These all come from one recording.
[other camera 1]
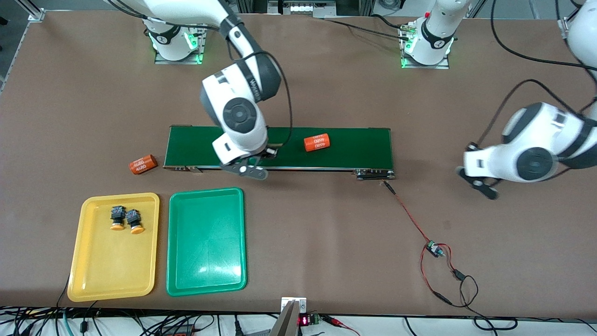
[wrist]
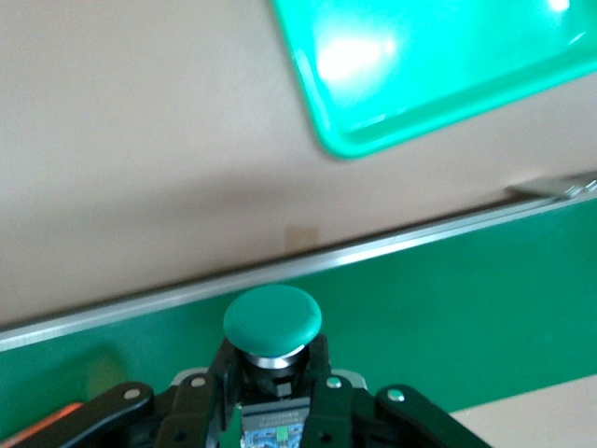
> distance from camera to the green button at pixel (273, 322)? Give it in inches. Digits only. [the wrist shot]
5.5
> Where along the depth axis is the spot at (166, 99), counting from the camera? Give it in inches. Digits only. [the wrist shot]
10.9
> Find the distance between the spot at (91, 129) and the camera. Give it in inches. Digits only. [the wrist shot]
11.0
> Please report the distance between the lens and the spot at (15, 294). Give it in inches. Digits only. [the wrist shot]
12.0
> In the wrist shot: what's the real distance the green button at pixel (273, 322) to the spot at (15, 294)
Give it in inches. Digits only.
11.3
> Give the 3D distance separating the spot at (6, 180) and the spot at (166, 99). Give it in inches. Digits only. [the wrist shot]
5.6
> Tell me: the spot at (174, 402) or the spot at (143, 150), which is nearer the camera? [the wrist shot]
spot at (174, 402)
